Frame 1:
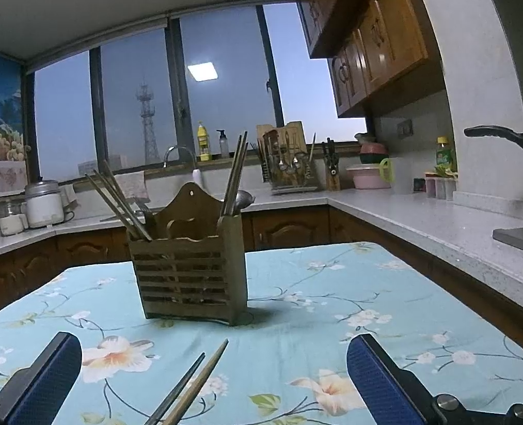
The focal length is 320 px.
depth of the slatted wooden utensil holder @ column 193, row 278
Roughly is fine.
From the lens, the slatted wooden utensil holder @ column 193, row 278 is about 396 millimetres away.

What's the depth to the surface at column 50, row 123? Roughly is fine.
The distance between the lens and the surface at column 50, row 123 is 2113 millimetres.

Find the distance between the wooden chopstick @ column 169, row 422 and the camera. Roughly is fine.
Looking through the camera, the wooden chopstick @ column 169, row 422 is about 205 millimetres away.

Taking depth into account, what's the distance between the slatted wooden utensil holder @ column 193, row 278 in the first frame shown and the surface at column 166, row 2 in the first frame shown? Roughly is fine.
Measured point to point, the slatted wooden utensil holder @ column 193, row 278 in the first frame shown and the surface at column 166, row 2 in the first frame shown are 2276 millimetres apart.

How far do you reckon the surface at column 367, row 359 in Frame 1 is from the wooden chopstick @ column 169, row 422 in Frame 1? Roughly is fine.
Measured in 3D, the distance from the surface at column 367, row 359 in Frame 1 to the wooden chopstick @ column 169, row 422 in Frame 1 is 195 millimetres.

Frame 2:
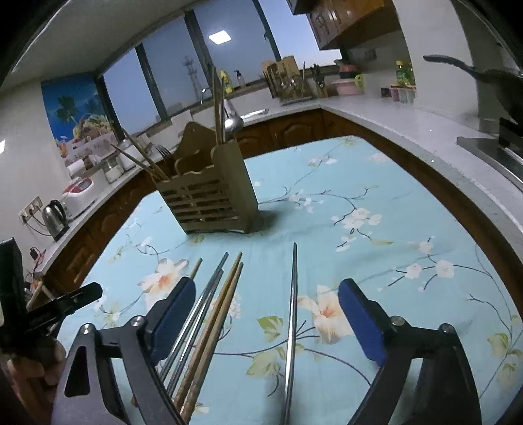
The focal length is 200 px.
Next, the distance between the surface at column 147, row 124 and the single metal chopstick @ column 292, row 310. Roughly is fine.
From the surface at column 147, row 124 to the single metal chopstick @ column 292, row 310 it is 2432 millimetres.

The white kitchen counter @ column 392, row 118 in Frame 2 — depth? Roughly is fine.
The z-distance from the camera to the white kitchen counter @ column 392, row 118 in Frame 2 is 455 millimetres.

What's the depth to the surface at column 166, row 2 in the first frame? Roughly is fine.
The surface at column 166, row 2 in the first frame is at a depth of 1878 millimetres.

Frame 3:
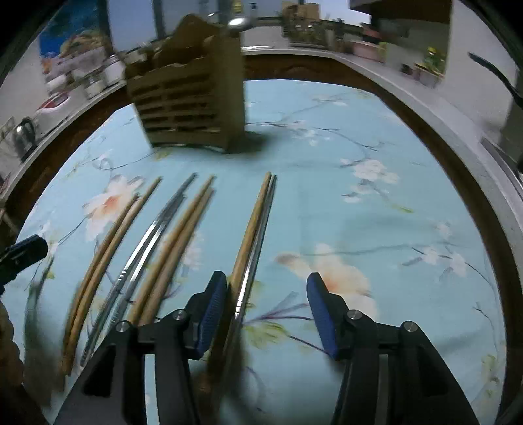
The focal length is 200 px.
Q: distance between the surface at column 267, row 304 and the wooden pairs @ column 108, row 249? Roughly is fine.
A straight line from the surface at column 267, row 304 to the wooden pairs @ column 108, row 249 would be 158 millimetres long.

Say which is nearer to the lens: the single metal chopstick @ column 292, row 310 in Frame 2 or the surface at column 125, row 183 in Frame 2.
In the comparison between the single metal chopstick @ column 292, row 310 in Frame 2 and the surface at column 125, row 183 in Frame 2, the closer to the camera is the single metal chopstick @ column 292, row 310 in Frame 2.

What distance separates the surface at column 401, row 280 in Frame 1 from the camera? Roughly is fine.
The estimated depth of the surface at column 401, row 280 in Frame 1 from the camera is 476 millimetres.

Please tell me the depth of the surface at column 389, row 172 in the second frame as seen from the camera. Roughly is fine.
As far as I can tell, the surface at column 389, row 172 in the second frame is 328 millimetres from the camera.

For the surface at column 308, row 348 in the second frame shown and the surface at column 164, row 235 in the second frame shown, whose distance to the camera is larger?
From the camera's viewpoint, the farther of the surface at column 308, row 348 in the second frame shown and the surface at column 164, row 235 in the second frame shown is the surface at column 164, row 235 in the second frame shown.

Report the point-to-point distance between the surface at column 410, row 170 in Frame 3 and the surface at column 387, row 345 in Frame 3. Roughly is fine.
The segment joining the surface at column 410, row 170 in Frame 3 and the surface at column 387, row 345 in Frame 3 has a length of 228 millimetres.

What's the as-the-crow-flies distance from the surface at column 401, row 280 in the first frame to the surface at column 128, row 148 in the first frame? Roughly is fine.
The real-world distance between the surface at column 401, row 280 in the first frame and the surface at column 128, row 148 in the first frame is approximately 2134 millimetres.

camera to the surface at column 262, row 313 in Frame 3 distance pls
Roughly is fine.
The camera is separated from the surface at column 262, row 313 in Frame 3 by 119 millimetres.

